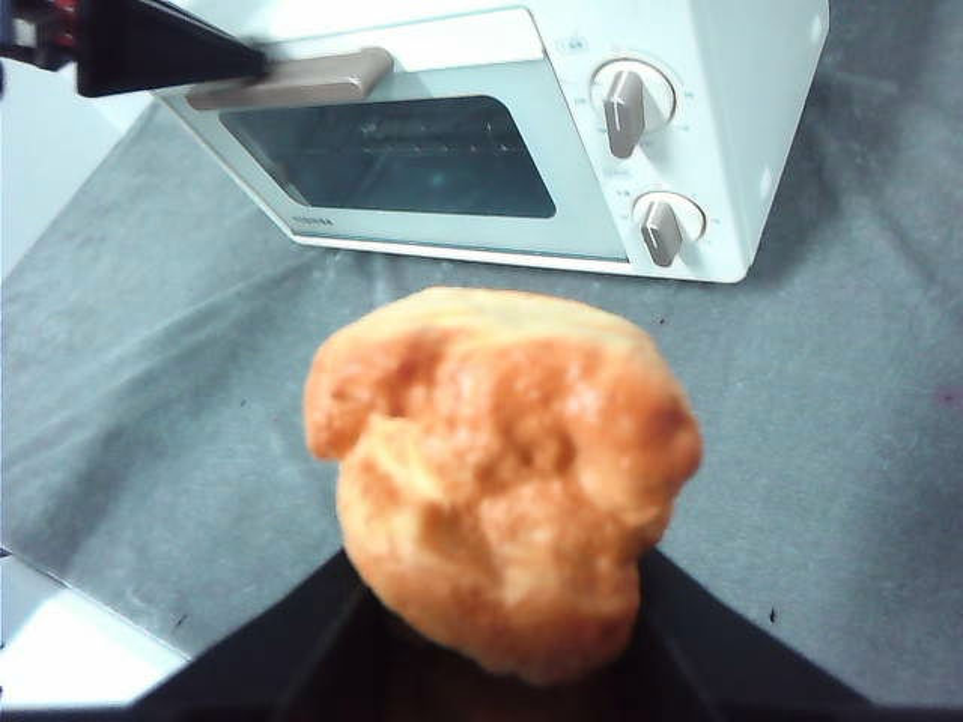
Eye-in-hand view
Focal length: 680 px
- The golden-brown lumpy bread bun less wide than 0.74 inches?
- no
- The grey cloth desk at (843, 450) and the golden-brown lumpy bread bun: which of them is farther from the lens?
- the grey cloth desk
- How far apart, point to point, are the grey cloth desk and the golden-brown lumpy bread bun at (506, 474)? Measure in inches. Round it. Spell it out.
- twelve inches
